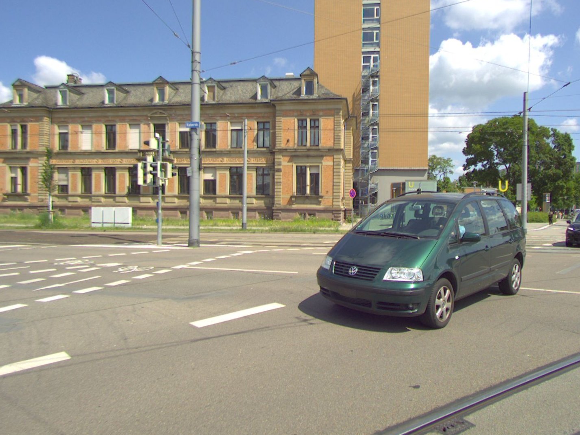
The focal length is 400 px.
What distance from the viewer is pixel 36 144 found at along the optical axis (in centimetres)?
4093

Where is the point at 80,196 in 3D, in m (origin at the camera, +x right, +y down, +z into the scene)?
(-20.97, -2.07, 41.06)

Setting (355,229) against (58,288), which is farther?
(58,288)

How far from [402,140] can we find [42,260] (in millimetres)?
56858

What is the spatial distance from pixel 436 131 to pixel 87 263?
19839 mm

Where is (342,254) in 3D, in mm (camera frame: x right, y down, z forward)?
(738, 498, 5622)

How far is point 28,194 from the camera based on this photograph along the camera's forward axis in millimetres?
41089

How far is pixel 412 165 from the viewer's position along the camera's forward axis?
61286 mm

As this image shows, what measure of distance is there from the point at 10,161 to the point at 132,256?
3825cm

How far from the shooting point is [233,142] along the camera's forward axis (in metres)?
42.0

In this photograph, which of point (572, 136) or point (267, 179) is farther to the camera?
point (572, 136)

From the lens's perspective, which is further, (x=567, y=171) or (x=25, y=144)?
(x=567, y=171)

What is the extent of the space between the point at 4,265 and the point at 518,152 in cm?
8148

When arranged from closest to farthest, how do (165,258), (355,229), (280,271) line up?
(355,229) → (280,271) → (165,258)

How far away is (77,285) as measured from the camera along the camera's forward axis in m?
7.89

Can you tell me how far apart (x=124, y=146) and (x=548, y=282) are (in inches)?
1551

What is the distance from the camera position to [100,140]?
40.5 metres

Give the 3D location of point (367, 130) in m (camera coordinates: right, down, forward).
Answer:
(11.67, -12.55, 60.46)

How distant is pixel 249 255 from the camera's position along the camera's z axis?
12.1 meters

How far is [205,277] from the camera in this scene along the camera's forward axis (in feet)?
28.0

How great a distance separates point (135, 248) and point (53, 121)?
3431 cm

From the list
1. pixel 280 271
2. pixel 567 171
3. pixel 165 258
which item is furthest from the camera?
pixel 567 171

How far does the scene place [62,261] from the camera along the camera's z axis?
11.2m
